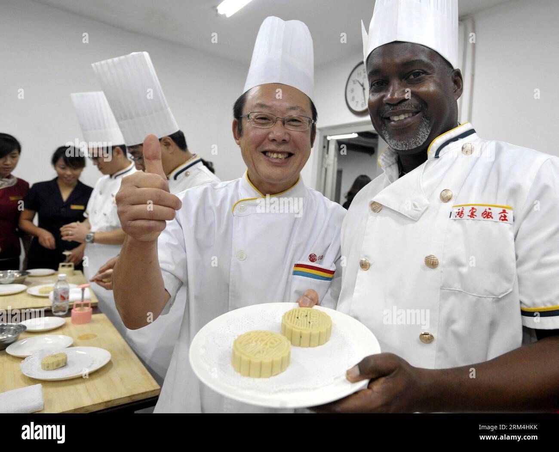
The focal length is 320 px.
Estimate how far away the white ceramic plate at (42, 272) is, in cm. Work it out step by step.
Edges: (25, 271), (55, 271)
Physical span ≈ 28.5 cm
Span in pixels = 55 - 25 = 30 px
Depth = focal length × physical span / span in pixels = 320 × 28.5 / 30 = 304.0 cm
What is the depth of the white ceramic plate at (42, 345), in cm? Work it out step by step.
Edges: (6, 352), (71, 337)
Physical span ≈ 34.4 cm
Span in pixels = √((71 - 6)² + (352 - 337)²) = 67 px
Depth = focal length × physical span / span in pixels = 320 × 34.4 / 67 = 164.3 cm
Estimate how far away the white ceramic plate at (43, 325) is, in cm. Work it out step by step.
Edges: (21, 324), (64, 318)
Physical span ≈ 25.5 cm
Span in pixels = √((64 - 21)² + (324 - 318)²) = 43 px
Depth = focal length × physical span / span in pixels = 320 × 25.5 / 43 = 189.8 cm
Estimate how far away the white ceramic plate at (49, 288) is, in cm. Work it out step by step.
Edges: (26, 290), (77, 286)
Physical span ≈ 39.2 cm
Span in pixels = √((77 - 26)² + (290 - 286)²) = 51 px
Depth = focal length × physical span / span in pixels = 320 × 39.2 / 51 = 246.0 cm
